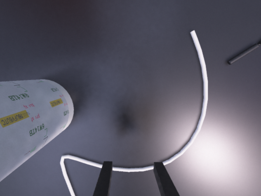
1. If we only count the gripper's forward direction, how far is the drill bit from the fingertips?
A: 5.9 centimeters
B: 3.3 centimeters
B
2. How far across, left or right, is the drill bit from the jaws?
A: left: 12.0 centimeters
B: right: 12.0 centimeters
B
